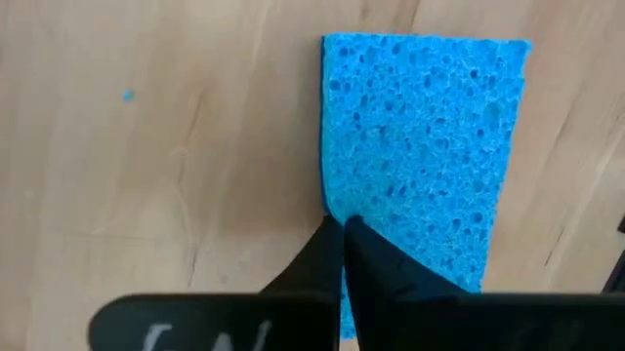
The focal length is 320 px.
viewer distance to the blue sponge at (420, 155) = 10cm
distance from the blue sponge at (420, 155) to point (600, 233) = 16cm
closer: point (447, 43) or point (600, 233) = point (447, 43)
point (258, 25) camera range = 9cm
